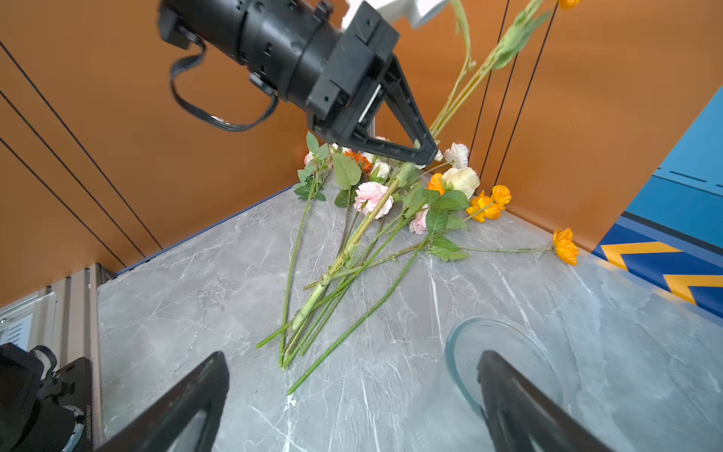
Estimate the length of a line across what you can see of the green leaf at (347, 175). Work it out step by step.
Physical span ≈ 7.5 cm
Edge pixels: (347, 156), (347, 189)
Span in pixels = 189 − 156 = 33 px
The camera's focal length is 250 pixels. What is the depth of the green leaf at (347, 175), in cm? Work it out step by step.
Distance from the camera = focal length × physical span ÷ span in pixels = 250 × 7.5 ÷ 33 = 56.8 cm
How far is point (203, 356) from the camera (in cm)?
37.3
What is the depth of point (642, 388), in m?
0.31
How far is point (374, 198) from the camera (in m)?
0.50
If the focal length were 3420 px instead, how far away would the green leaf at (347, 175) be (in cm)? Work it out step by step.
Distance from the camera = focal length × physical span ÷ span in pixels = 3420 × 7.5 ÷ 33 = 777.3 cm
